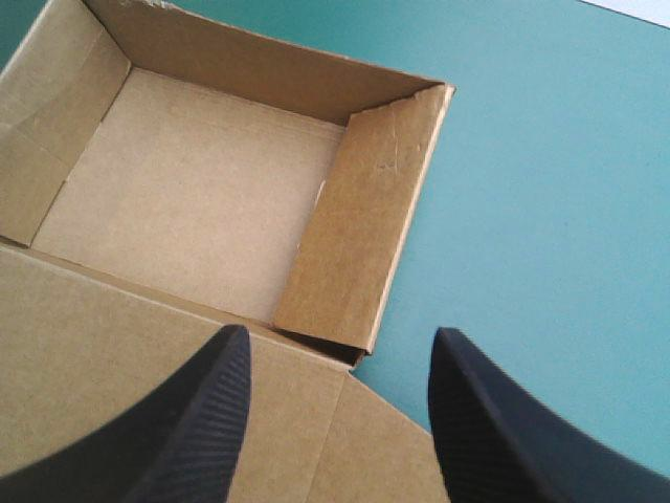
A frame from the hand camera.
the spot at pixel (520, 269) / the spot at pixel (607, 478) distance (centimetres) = 34.8
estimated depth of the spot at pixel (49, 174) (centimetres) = 39.1
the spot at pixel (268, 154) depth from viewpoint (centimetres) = 42.5
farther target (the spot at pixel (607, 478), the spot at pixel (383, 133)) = spot at pixel (383, 133)
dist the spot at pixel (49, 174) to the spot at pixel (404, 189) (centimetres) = 27.0
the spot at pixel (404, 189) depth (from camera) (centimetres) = 30.2
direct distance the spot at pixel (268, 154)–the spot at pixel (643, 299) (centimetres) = 30.7
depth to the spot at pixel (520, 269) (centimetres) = 39.7
